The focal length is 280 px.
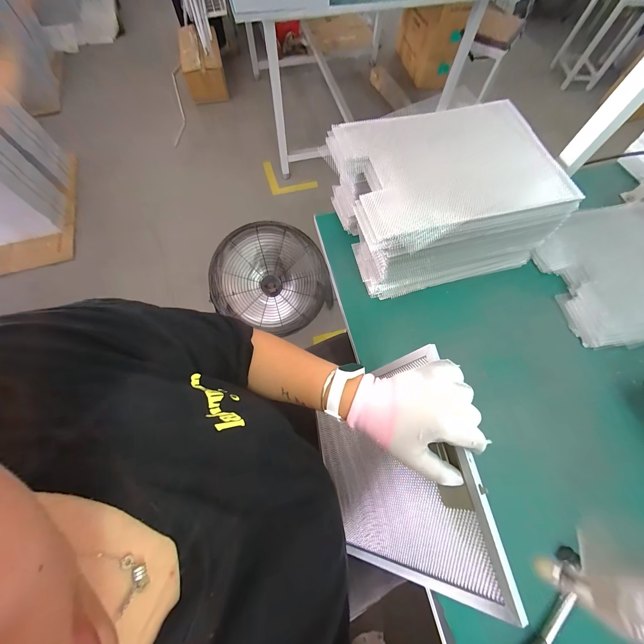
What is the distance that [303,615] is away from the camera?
208mm

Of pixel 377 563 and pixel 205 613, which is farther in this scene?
pixel 377 563

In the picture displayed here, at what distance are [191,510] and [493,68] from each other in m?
2.120

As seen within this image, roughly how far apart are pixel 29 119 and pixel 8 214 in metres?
0.618

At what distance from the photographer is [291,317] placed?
1128 millimetres

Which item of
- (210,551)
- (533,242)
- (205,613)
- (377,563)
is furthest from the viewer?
(533,242)

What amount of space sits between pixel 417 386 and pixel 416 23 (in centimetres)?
247.7

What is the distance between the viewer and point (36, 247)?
1498 millimetres

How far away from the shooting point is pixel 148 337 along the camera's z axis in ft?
0.841

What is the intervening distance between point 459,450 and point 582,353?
408 millimetres

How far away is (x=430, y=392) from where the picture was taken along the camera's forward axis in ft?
0.984

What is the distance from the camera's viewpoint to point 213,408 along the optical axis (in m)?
0.270

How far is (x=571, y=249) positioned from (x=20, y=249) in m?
2.264

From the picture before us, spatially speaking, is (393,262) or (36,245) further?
(36,245)

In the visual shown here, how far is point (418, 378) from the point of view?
0.315 metres

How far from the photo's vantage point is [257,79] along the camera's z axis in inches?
76.68

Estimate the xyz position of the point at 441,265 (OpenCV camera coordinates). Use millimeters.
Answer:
(218, -103, 508)

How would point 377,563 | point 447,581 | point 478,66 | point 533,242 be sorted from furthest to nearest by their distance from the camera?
point 478,66 > point 533,242 > point 377,563 > point 447,581

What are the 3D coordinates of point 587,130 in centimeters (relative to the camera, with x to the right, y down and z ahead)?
(42.3, -30.6, 44.5)

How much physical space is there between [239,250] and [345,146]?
61.8 cm

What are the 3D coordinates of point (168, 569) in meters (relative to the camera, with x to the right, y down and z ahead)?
(-0.100, 0.161, 0.182)

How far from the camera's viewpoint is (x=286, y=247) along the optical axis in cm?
103.5

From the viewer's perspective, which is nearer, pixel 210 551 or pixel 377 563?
pixel 210 551
